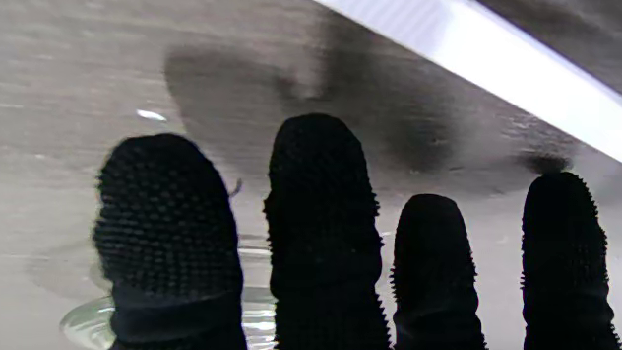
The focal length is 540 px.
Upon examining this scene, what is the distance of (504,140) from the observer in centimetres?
10.8

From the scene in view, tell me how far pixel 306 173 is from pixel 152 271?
25mm

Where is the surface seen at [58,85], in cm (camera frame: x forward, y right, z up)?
(9.4, -3.8, 1.3)

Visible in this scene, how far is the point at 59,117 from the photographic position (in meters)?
0.10

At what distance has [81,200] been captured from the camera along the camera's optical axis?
133mm

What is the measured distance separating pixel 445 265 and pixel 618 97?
0.153 ft

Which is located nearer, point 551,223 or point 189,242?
point 189,242

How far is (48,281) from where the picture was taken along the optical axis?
0.19 meters

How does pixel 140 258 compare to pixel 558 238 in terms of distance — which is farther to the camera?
pixel 558 238

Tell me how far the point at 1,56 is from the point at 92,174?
0.120 feet

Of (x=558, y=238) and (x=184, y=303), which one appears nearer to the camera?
(x=184, y=303)

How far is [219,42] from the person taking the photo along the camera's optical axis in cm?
8.5

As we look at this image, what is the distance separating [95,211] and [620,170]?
4.93 inches

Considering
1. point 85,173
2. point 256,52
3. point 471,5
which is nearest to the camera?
point 471,5

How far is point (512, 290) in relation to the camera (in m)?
0.22

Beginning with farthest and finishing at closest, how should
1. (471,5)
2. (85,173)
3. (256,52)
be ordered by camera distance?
(85,173), (256,52), (471,5)

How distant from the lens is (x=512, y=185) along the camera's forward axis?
0.13 m

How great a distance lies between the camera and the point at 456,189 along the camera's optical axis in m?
0.13

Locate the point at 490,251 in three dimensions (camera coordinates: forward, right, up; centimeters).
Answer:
(17.2, 6.0, -2.5)

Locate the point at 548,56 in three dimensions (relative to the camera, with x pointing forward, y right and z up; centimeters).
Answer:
(6.9, 3.2, 1.6)

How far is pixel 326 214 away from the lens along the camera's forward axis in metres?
0.08

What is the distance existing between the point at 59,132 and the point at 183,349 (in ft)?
0.17

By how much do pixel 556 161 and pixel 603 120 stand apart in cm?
4.0
